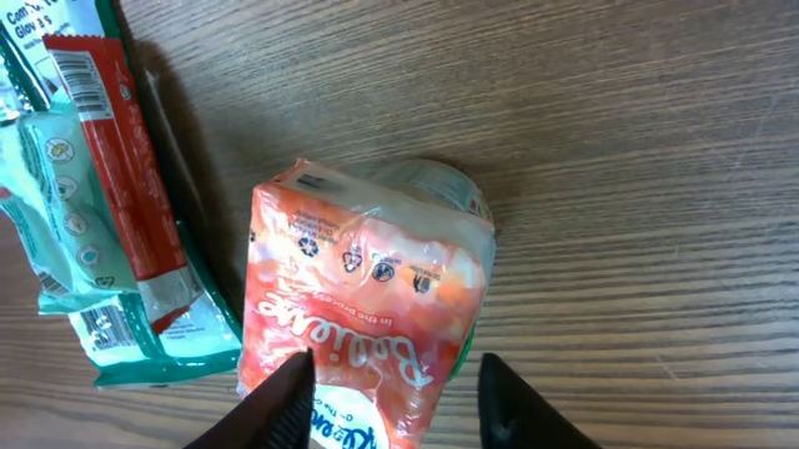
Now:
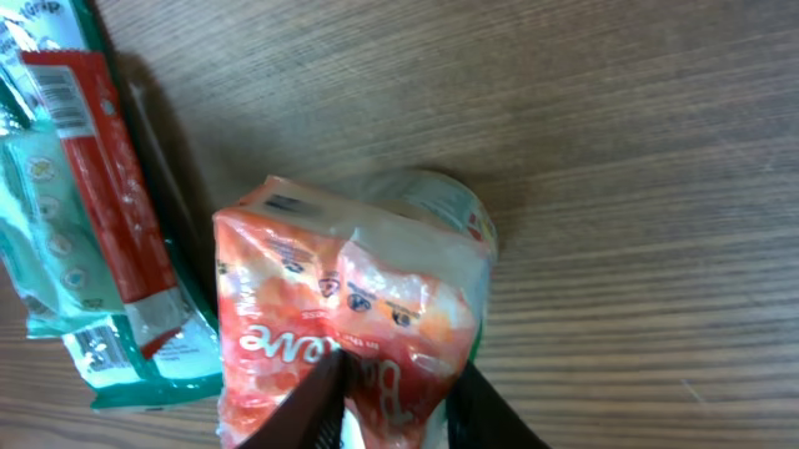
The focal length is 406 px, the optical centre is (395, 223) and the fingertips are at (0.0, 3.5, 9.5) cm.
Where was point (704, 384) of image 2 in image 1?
[677, 362]
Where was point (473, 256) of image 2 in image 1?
[481, 232]
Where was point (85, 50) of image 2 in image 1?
[105, 37]
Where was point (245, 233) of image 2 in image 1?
[277, 206]
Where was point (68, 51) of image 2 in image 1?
[88, 38]
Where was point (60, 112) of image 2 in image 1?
[82, 96]
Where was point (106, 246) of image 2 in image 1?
[122, 225]
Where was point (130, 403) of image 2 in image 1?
[134, 380]
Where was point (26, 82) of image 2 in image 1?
[47, 66]
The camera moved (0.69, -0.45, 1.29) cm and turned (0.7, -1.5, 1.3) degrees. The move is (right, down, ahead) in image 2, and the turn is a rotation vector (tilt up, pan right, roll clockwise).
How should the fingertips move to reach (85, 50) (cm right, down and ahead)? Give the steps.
In image 1: (105, 37)
Lens distortion: small
Without the rotation = (105, 37) rotated by (-0.7, 1.5, -1.3) degrees = (118, 53)
Disparity in x = 118 - 85 = 33 px
Pixels from centre = 118 - 395 = -277 px
Depth = (focal length × move right - pixels from centre × move ahead) / disparity = (406 × 0.69 - (-277) × 1.29) / 33 = (280.14 - (-357.33)) / 33 = 637.47 / 33 = 19.3 cm
Right of the camera ≈ -14.9 cm
Down from the camera ≈ -8.4 cm
From the fingertips = (right, down, depth) - fingertips = (-14.9, -8.4, 19.3) - (0.0, 3.5, 9.5) = (-14.9, -11.9, 9.8) cm
Would the fingertips close on that exact spot? no
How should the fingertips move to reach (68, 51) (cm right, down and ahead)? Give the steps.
In image 1: (88, 38)
Lens distortion: small
Without the rotation = (88, 38) rotated by (-0.7, 1.5, -1.3) degrees = (102, 54)
Disparity in x = 102 - 68 = 34 px
Pixels from centre = 102 - 395 = -293 px
Depth = (focal length × move right - pixels from centre × move ahead) / disparity = (406 × 0.69 - (-293) × 1.29) / 34 = (280.14 - (-377.97)) / 34 = 658.11 / 34 = 19.4 cm
Right of the camera ≈ -15.9 cm
Down from the camera ≈ -8.3 cm
From the fingertips = (right, down, depth) - fingertips = (-15.9, -8.3, 19.4) - (0.0, 3.5, 9.5) = (-15.9, -11.8, 9.9) cm
Would the fingertips close on that exact spot? no
